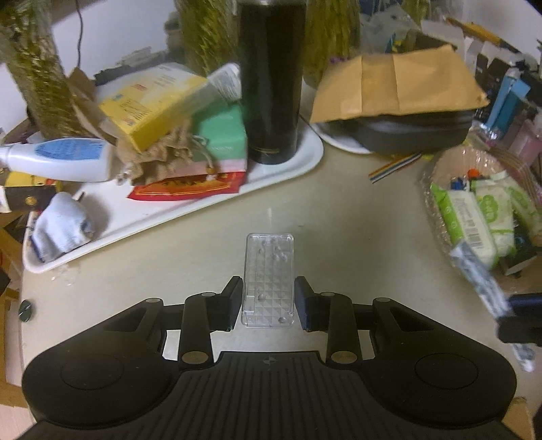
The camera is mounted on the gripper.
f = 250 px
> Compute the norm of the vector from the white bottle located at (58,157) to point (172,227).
0.19m
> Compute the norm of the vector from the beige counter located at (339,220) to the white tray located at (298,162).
0.09m
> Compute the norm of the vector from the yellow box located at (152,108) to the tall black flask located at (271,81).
0.12m
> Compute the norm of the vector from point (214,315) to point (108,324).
0.05m
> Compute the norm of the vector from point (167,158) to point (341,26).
0.36m
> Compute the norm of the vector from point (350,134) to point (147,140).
0.24m
